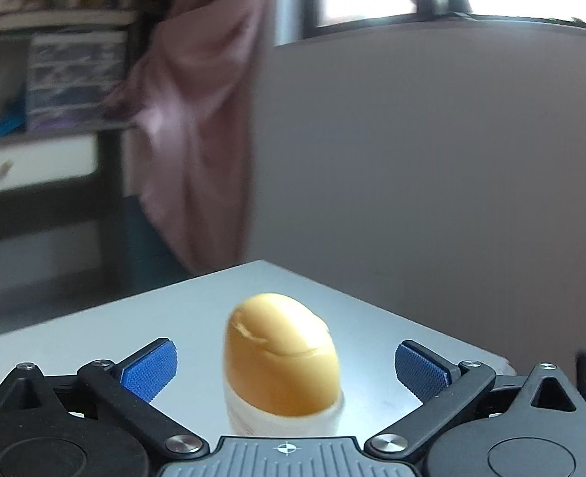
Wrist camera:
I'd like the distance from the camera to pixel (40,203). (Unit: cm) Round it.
From the lens, pixel (40,203) is about 157 cm away.

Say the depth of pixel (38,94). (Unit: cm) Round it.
From the lens, pixel (38,94) is about 122 cm away.

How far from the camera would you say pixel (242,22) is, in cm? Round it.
The depth of pixel (242,22) is 124 cm.

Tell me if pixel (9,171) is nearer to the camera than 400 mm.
No

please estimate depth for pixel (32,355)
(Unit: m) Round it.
The camera is separated from pixel (32,355) by 0.34 m.

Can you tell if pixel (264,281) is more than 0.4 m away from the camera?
Yes

